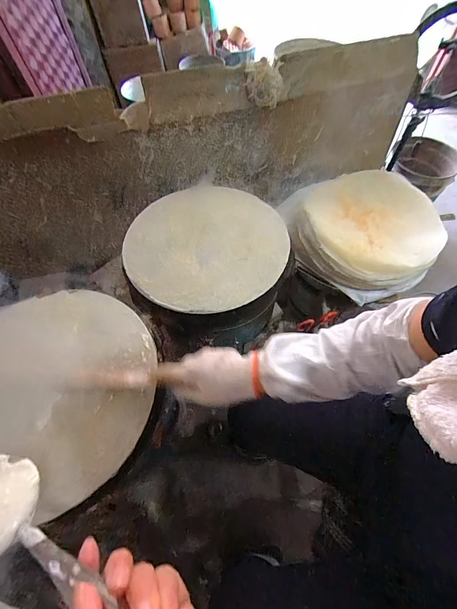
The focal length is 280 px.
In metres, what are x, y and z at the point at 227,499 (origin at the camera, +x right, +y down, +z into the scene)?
(-0.004, 0.659, 0.965)

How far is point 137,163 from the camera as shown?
897 millimetres

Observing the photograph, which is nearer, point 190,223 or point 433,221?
point 190,223

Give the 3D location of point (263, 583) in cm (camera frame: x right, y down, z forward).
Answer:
(7.9, 62.9, 64.2)

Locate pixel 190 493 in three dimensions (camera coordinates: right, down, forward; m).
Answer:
(-0.131, 0.646, 0.975)

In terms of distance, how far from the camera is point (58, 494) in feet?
1.357

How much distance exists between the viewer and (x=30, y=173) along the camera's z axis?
2.762 feet

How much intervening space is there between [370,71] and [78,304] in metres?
1.048

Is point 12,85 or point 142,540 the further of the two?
point 12,85

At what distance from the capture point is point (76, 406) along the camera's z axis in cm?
46.5

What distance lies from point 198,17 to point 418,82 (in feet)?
6.140

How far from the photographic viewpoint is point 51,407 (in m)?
0.462

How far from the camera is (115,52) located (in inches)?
84.13

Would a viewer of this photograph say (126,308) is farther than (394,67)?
No

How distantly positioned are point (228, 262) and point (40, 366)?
16.11 inches

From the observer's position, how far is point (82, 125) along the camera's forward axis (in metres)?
0.776

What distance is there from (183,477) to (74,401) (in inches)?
27.14

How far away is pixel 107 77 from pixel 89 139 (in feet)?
6.240

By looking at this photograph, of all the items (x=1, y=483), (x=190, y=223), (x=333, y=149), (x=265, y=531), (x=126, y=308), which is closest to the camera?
(x=1, y=483)

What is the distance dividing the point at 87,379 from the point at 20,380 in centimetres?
11.3

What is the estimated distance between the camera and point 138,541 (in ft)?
2.894

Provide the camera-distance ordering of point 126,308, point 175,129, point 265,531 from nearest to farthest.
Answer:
point 126,308
point 175,129
point 265,531

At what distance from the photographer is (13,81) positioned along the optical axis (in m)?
1.309
